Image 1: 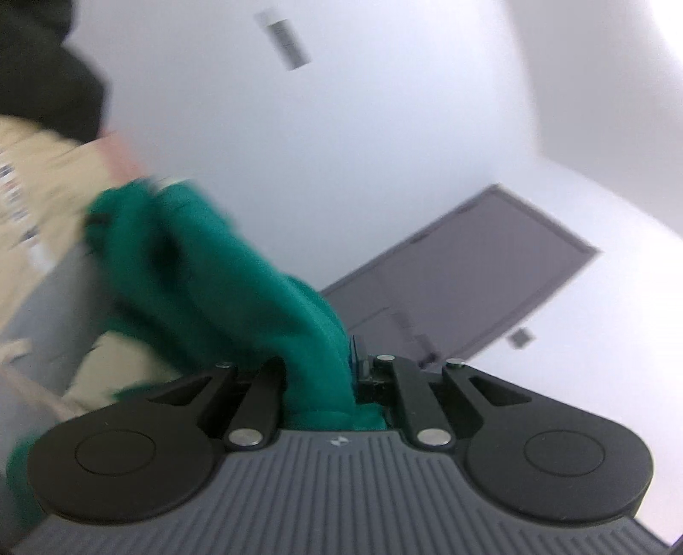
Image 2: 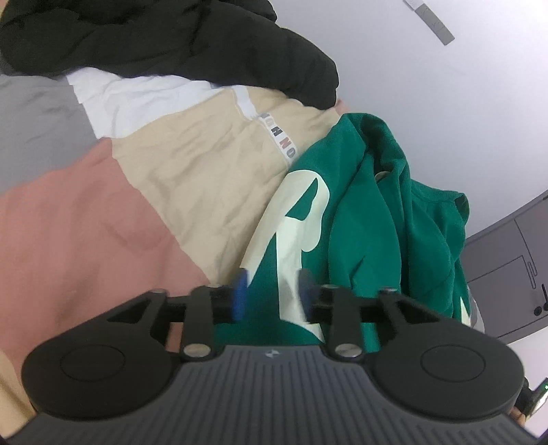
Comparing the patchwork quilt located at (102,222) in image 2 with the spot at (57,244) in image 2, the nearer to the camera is the spot at (57,244) in image 2.
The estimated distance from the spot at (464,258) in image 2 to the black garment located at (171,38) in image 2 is 2.06 m.
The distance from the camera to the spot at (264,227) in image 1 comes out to 1.69 m.
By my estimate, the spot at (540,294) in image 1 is 1.52 m from the camera.
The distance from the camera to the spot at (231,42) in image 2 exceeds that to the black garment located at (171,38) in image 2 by 0.04 m.
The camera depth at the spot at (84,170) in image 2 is 0.16 m.
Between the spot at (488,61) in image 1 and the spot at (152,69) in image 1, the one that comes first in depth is the spot at (152,69) in image 1.
